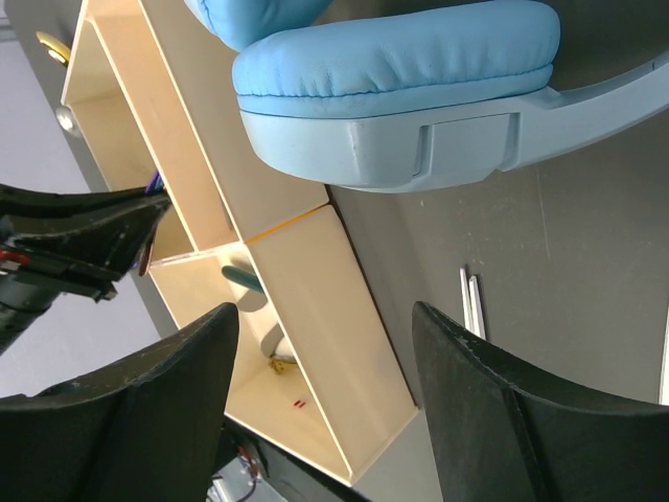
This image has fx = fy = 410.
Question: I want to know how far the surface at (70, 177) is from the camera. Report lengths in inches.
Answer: 31.7 inches

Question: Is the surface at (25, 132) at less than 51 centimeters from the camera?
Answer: no

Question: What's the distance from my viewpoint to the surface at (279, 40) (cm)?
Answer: 11.8 centimeters

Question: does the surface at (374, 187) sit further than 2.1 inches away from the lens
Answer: yes

